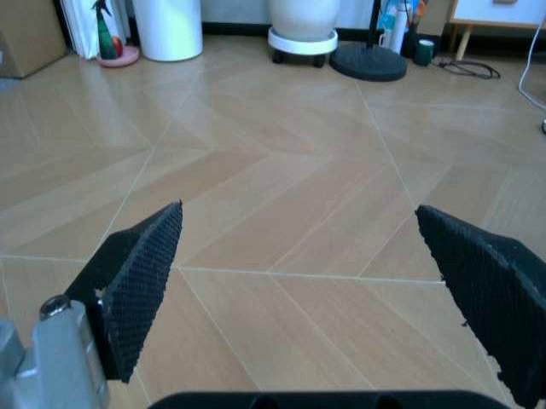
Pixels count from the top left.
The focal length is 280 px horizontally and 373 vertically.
viewer distance to point (411, 97): 1.289 meters
point (320, 54) camera range: 1.504 meters
point (230, 282) z distance from camera: 0.606 meters
depth at point (252, 297): 0.583 meters
depth at point (29, 54): 1.326 meters
3D dist point (411, 97) to point (252, 297): 1.126 meters
camera-to-point (141, 150) distance: 0.935 meters
camera depth of point (363, 155): 0.953 meters
